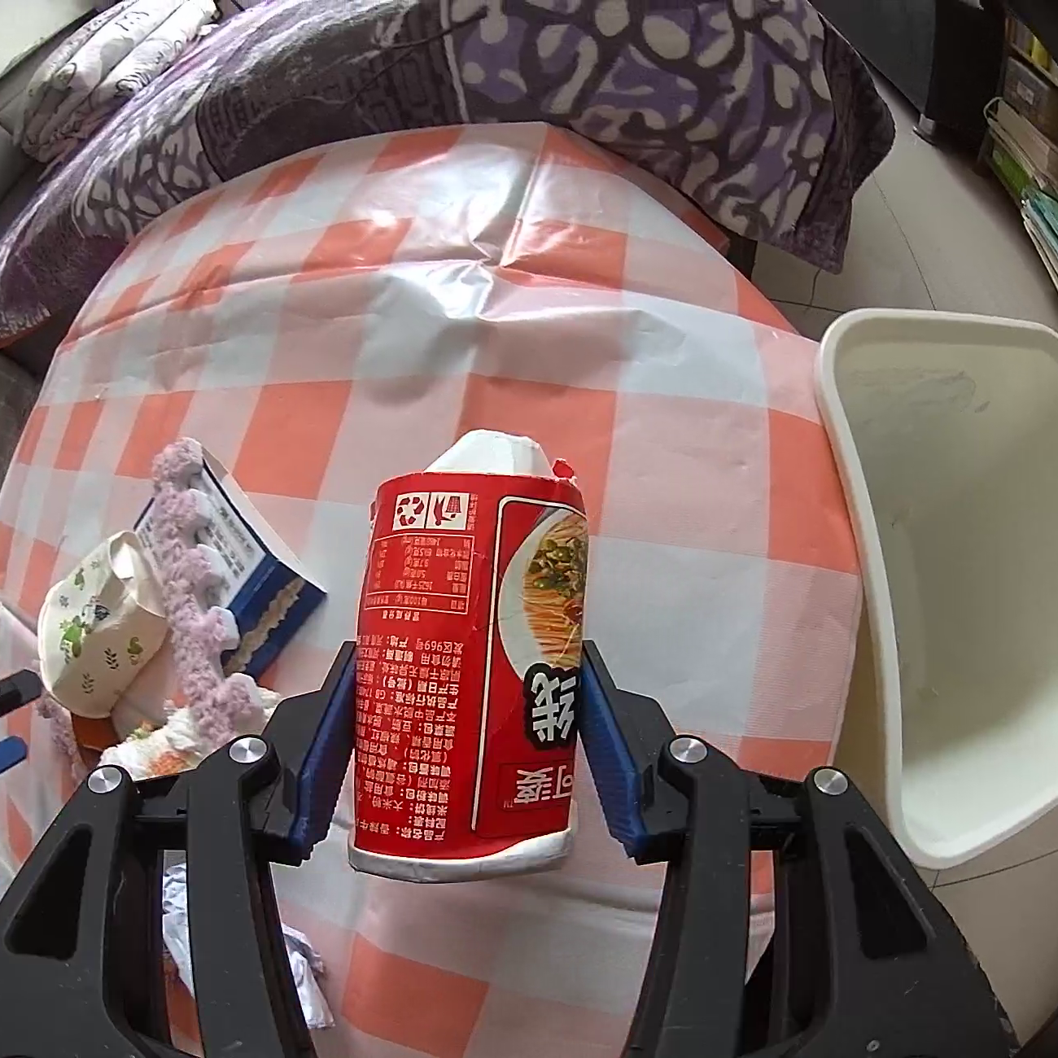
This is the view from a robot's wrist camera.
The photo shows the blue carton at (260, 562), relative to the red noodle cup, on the left.
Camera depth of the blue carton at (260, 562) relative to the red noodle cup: farther.
